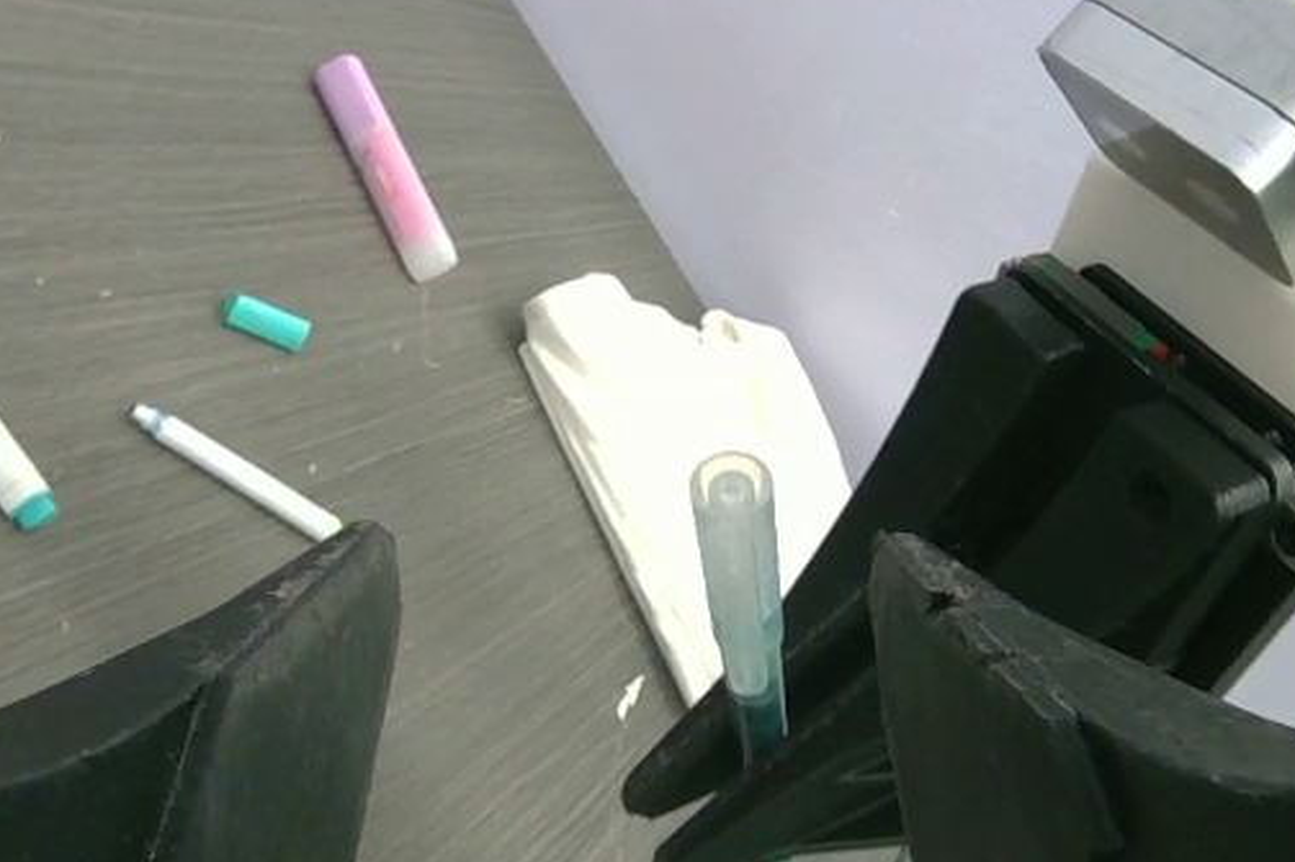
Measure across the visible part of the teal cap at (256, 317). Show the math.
Actual size ≈ 3.1 cm
Endpoints: (226, 305), (307, 338)
Apparent size = sqrt((307 - 226)^2 + (338 - 305)^2) = 87 px
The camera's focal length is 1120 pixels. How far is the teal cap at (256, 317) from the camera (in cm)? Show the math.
Depth = focal length * actual size / apparent size = 1120 * 3.1 / 87 = 39.9 cm
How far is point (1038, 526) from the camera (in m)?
0.18
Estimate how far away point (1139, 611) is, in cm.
17.4
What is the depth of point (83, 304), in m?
0.37
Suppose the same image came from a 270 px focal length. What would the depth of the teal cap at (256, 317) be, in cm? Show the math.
Depth = focal length * actual size / apparent size = 270 * 3.1 / 87 = 9.6 cm
